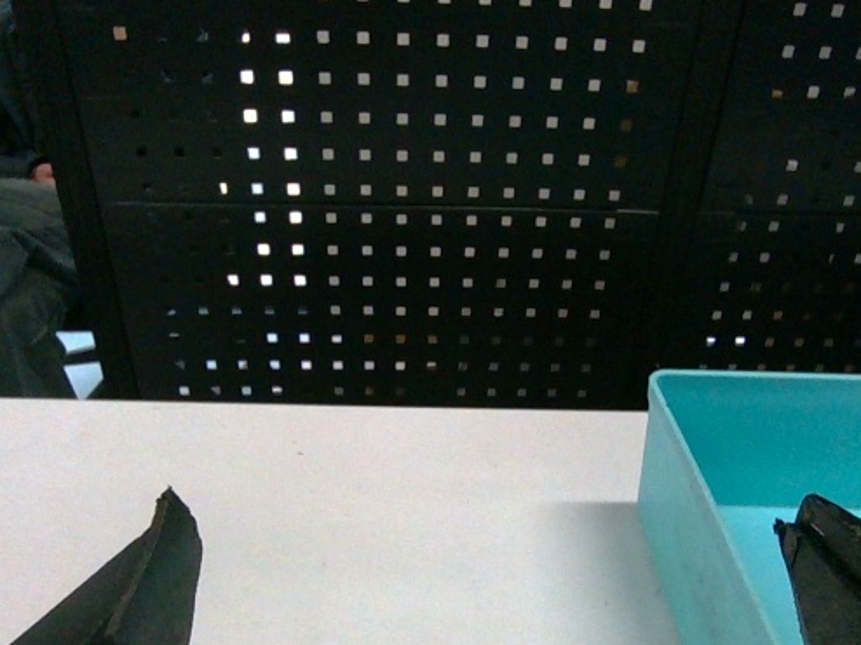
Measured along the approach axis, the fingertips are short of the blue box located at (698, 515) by 19 centimetres.
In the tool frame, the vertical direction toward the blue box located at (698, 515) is down.
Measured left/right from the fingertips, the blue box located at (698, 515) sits 12 centimetres right.
